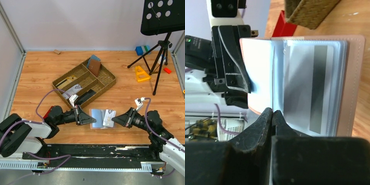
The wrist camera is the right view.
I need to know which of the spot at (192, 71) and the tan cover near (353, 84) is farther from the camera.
The spot at (192, 71)
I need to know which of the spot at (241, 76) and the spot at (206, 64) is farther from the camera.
The spot at (206, 64)
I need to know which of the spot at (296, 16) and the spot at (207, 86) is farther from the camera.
The spot at (207, 86)
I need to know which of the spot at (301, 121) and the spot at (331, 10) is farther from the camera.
The spot at (331, 10)
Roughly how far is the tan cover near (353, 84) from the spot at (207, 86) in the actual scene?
14.1 inches
